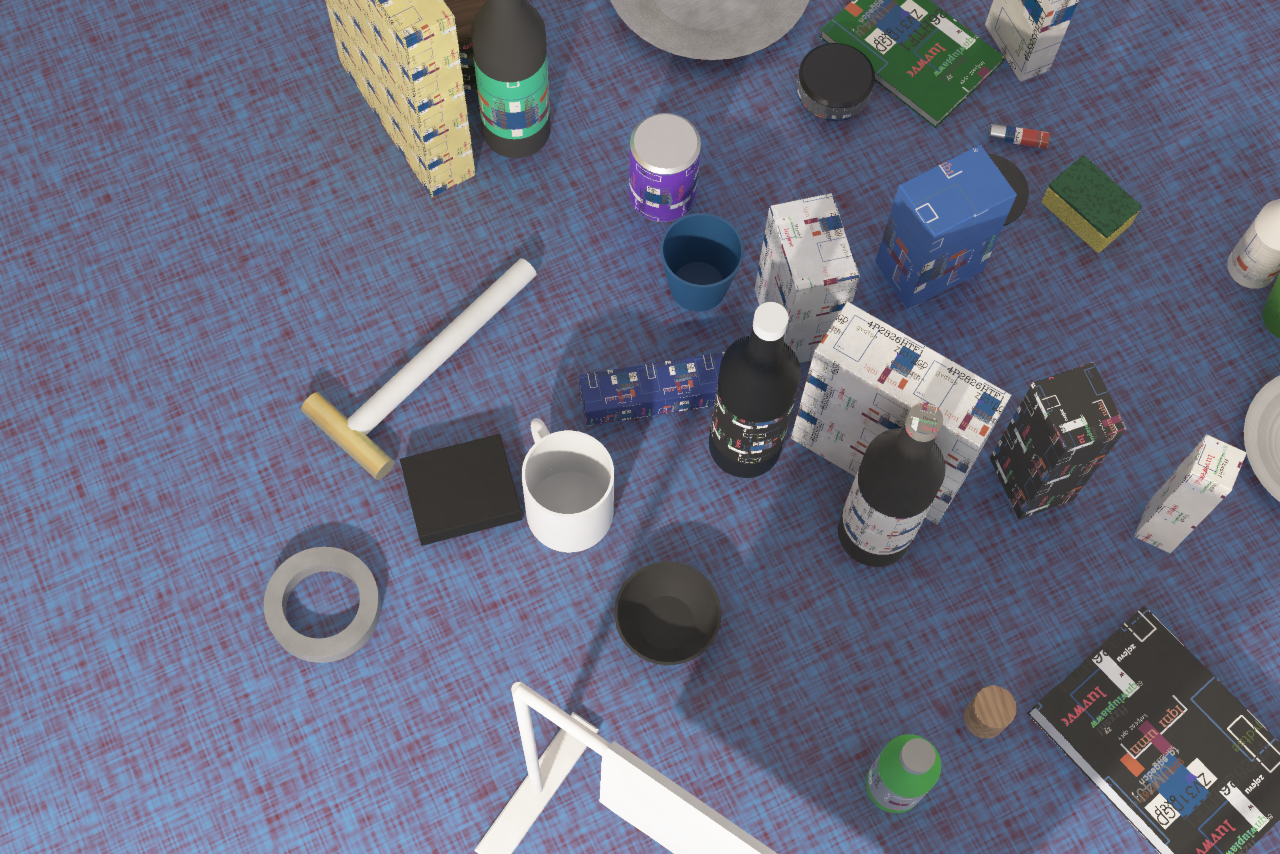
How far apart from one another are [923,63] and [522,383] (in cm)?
59.2

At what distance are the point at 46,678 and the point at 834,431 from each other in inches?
31.86

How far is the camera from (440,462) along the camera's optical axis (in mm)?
1764

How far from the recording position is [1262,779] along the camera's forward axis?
1.656 metres

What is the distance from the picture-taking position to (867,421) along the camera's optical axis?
1.670m

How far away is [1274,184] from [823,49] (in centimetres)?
52.3

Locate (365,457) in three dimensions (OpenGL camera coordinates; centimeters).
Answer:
(-27.8, -3.1, -176.8)

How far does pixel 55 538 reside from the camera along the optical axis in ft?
5.757

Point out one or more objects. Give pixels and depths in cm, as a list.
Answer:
- sponge [1091,203]: 187.8 cm

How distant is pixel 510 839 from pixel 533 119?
75.4 cm

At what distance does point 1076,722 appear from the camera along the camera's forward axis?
167.4cm

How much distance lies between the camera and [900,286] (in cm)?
185.8

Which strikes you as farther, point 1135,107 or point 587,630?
point 1135,107

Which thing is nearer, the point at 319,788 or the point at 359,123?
the point at 319,788

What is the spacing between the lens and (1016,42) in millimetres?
1953

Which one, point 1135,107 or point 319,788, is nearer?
point 319,788

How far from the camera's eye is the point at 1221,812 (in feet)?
5.393

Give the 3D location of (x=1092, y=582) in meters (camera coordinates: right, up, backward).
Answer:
(0.456, -0.157, -1.759)
